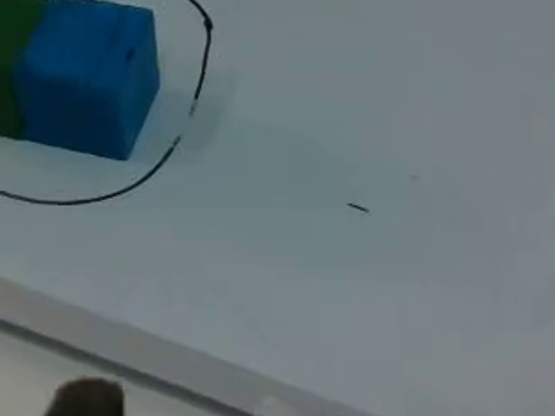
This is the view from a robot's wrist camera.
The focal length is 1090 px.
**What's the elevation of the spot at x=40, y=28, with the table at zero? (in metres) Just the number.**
0.056

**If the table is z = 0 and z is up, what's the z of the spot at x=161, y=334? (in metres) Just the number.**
0.000

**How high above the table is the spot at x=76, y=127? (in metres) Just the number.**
0.026

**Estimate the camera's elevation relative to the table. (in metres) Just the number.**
0.378

